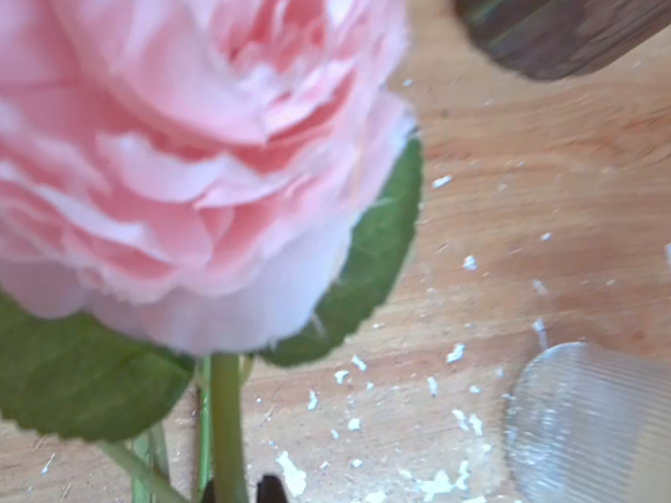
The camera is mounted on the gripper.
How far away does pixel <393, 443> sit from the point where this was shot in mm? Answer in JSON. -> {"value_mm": 270}
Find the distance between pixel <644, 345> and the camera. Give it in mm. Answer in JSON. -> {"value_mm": 332}
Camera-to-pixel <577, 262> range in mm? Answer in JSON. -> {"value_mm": 317}
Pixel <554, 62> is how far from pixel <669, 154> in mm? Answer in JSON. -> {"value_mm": 111}
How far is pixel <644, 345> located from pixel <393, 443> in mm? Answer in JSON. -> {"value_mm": 162}
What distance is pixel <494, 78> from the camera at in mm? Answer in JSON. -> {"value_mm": 301}
